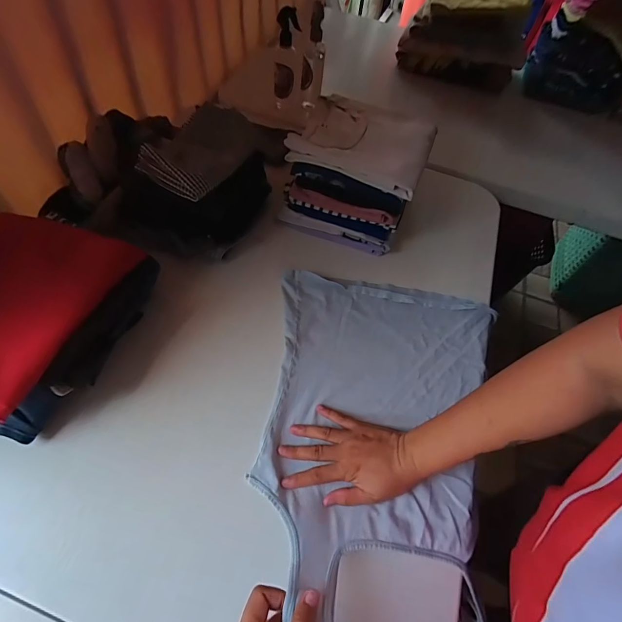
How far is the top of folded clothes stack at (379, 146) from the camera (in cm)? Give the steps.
Opposite edges: (287, 134), (419, 177)
True size: about 23.6 cm
Size in the image = sqrt((419 - 287)^2 + (177 - 134)^2) = 139 px
Focal length: about 370 px
Depth = focal length * true size / size in the image = 370 * 23.6 / 139 = 62.8 cm
